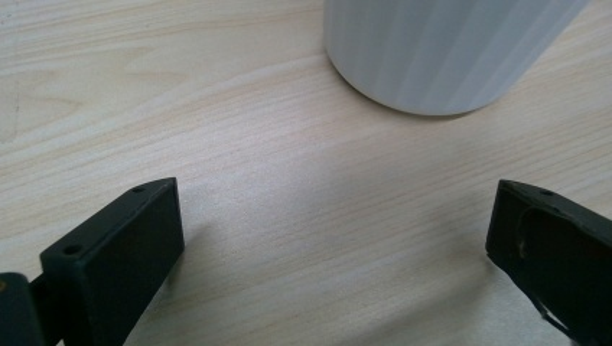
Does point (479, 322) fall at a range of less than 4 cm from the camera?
no
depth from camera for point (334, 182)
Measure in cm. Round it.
11 cm
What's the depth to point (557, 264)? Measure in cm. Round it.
7 cm
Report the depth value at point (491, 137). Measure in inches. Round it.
5 in
